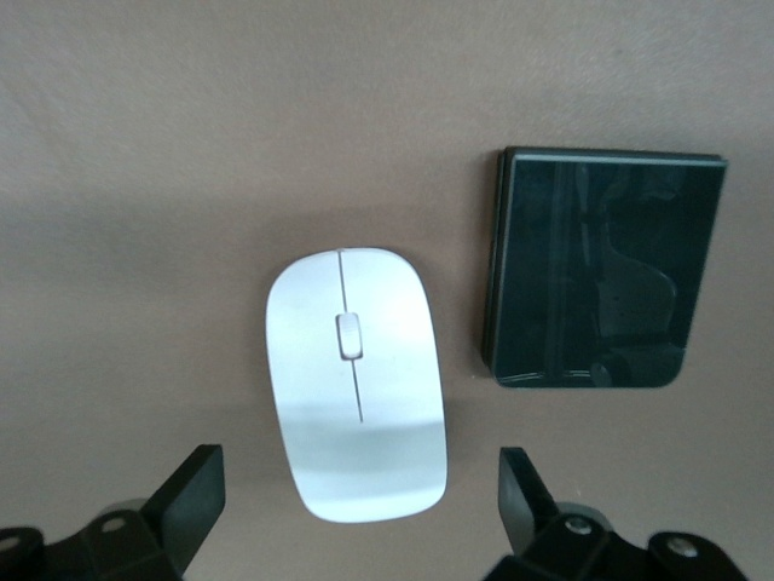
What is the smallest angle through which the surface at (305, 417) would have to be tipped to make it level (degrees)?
2

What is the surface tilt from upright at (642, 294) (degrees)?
90

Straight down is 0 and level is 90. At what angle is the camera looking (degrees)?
16

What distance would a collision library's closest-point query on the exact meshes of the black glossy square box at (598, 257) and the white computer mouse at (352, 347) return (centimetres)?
1.9

